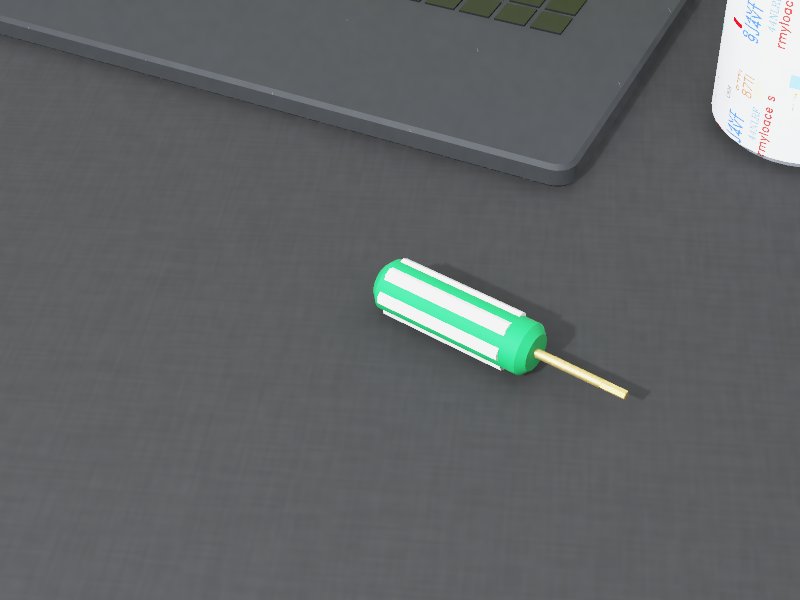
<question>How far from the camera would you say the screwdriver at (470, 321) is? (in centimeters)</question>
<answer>48.3 centimeters</answer>
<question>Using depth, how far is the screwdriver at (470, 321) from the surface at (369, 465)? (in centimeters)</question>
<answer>6.6 centimeters</answer>
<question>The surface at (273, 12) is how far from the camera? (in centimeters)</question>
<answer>66.2 centimeters</answer>
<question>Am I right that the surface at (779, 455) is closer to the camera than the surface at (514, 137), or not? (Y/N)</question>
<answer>Y</answer>
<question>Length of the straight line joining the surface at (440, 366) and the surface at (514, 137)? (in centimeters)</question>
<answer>13.3 centimeters</answer>
